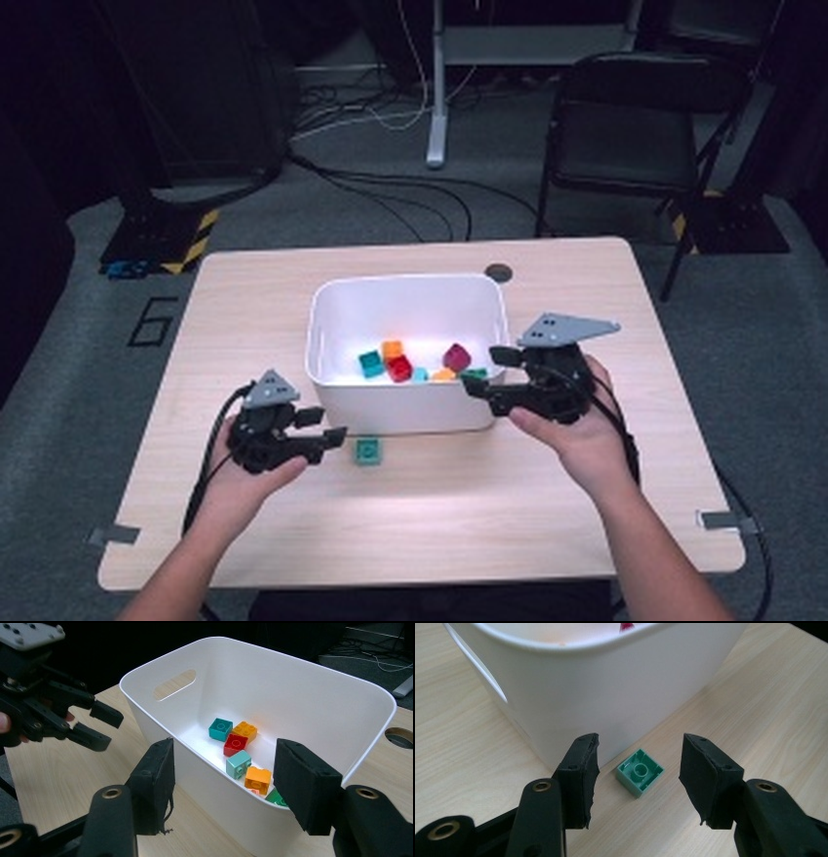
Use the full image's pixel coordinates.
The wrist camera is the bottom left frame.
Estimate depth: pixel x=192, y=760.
0.184 meters
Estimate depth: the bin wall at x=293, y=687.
0.277 meters
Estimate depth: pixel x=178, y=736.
0.377 meters
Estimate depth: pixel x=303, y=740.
0.307 meters
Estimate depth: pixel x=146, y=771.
0.070 meters
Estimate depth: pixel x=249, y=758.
0.296 meters
